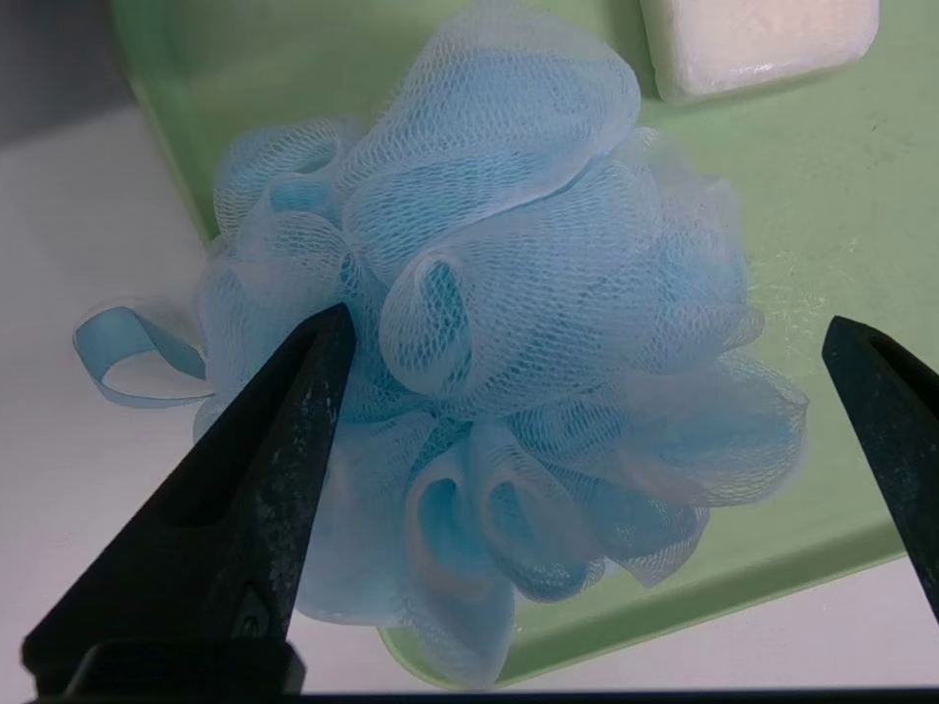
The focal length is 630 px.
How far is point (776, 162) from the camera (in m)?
0.205
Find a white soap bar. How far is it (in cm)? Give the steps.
Pixel: (731, 45)
Edge pixels: (650, 51), (866, 51)
Apparent span = 866 - 650 = 216 px
Actual span ~ 5.9 cm
Depth = focal length * actual span / apparent span = 630 * 5.9 / 216 = 17.2 cm
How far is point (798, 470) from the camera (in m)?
0.230
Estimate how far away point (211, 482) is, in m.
0.081
